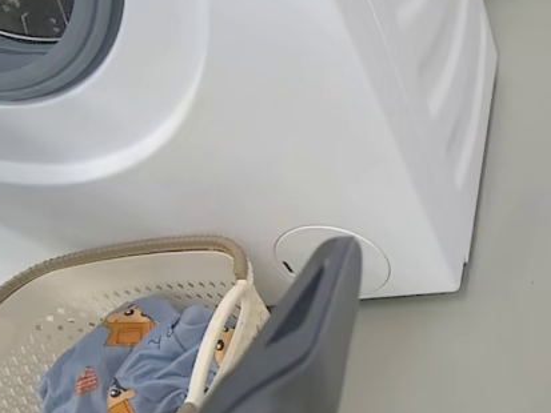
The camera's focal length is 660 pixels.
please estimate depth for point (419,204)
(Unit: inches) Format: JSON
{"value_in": 20.0}
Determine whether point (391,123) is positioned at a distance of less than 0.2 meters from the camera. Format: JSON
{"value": false}
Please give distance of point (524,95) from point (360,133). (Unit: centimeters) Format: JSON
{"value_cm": 38.7}
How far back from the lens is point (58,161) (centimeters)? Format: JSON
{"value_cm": 62.4}
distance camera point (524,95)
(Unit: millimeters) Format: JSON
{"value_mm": 765}
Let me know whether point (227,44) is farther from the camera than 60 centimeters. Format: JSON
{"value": false}
